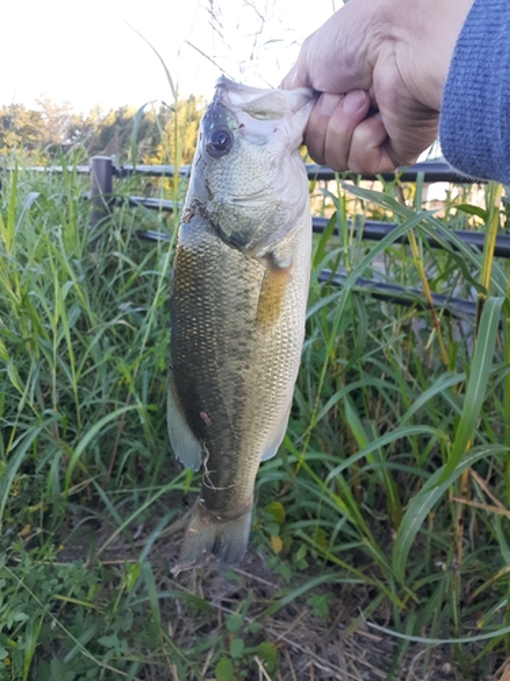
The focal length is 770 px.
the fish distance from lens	58.9 cm
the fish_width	10.3 cm
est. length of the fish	37.0 cm
